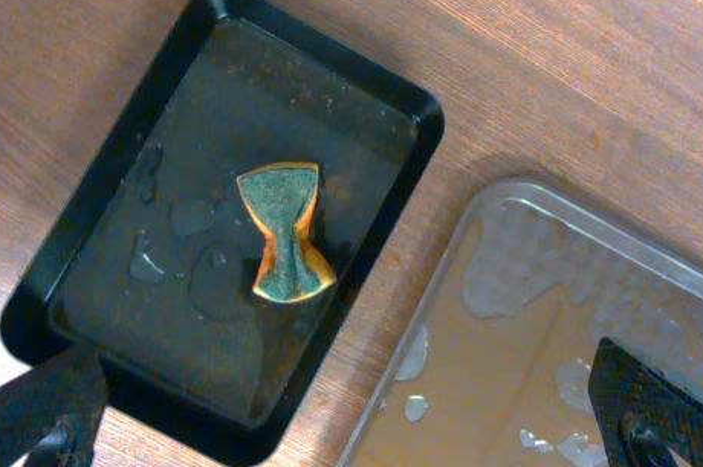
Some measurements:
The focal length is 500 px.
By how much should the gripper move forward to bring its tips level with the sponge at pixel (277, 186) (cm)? 22.5 cm
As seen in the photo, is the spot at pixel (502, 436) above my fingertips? No
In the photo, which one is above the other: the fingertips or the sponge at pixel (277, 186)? The sponge at pixel (277, 186)
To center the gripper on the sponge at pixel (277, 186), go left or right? Left
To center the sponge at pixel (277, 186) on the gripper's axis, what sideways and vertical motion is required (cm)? Left: 4.9 cm, down: 6.8 cm
